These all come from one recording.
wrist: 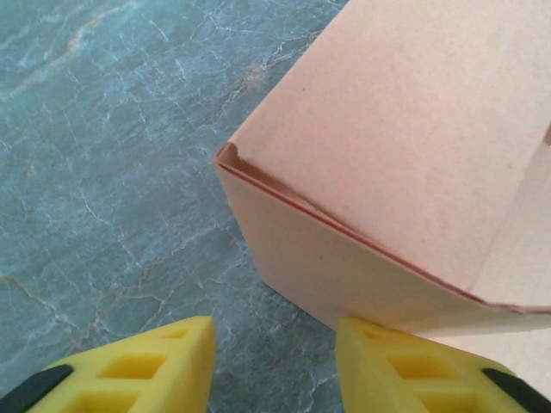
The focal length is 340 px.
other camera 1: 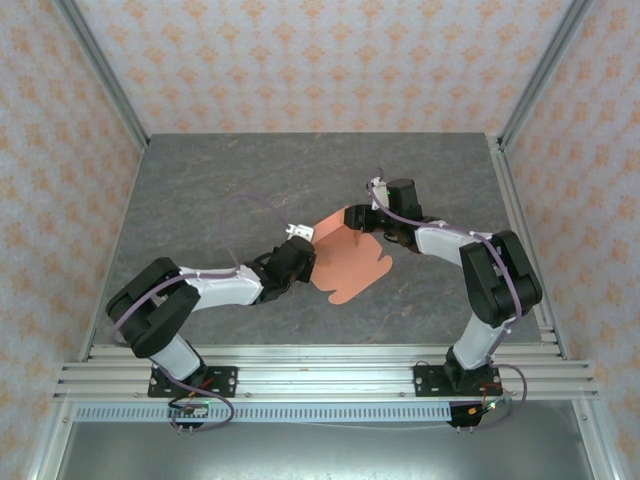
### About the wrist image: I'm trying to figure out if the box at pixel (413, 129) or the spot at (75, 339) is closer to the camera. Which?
the box at pixel (413, 129)

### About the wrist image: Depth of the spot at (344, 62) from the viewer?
0.074 metres

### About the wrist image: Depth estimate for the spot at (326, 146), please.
0.067 metres

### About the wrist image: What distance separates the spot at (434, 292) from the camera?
0.059 metres

